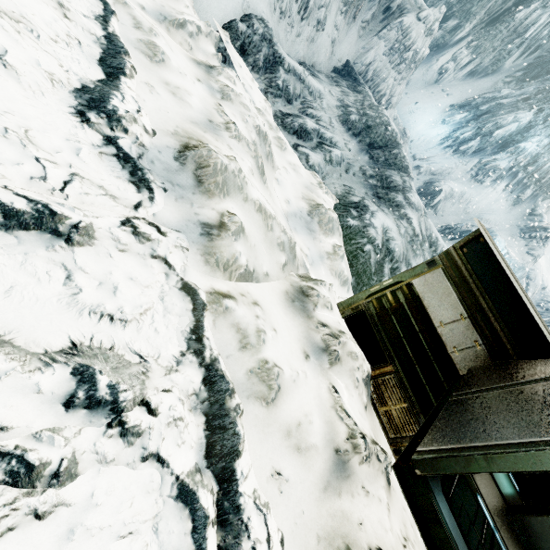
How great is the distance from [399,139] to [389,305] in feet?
40.1

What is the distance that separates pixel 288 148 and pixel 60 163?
28.3 ft

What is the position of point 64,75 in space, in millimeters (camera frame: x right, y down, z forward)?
(-3088, -2913, 4326)

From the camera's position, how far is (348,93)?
1642 centimetres

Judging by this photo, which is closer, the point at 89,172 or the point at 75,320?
the point at 75,320

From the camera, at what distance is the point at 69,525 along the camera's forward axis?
2123 millimetres

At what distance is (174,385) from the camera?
341cm

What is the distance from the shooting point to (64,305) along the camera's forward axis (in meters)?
2.91

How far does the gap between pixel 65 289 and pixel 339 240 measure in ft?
27.8

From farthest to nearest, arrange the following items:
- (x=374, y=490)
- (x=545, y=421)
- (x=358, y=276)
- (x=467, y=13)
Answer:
(x=467, y=13) → (x=358, y=276) → (x=374, y=490) → (x=545, y=421)

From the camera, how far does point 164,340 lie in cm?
366

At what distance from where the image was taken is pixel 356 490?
186 inches

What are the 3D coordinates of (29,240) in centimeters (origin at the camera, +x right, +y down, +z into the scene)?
(-245, -34, 288)

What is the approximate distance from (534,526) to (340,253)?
23.0 ft

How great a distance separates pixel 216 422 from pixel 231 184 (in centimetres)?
417

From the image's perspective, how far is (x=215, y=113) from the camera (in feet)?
23.7

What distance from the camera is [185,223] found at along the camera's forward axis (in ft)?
16.0

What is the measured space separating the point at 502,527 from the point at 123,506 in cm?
432

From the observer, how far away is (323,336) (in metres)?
6.21

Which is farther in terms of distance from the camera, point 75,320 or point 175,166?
point 175,166

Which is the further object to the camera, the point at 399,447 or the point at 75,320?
the point at 399,447

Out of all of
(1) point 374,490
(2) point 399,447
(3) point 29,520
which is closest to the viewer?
(3) point 29,520

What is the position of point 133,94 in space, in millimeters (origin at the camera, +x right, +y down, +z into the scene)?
(-2576, -3267, 5406)
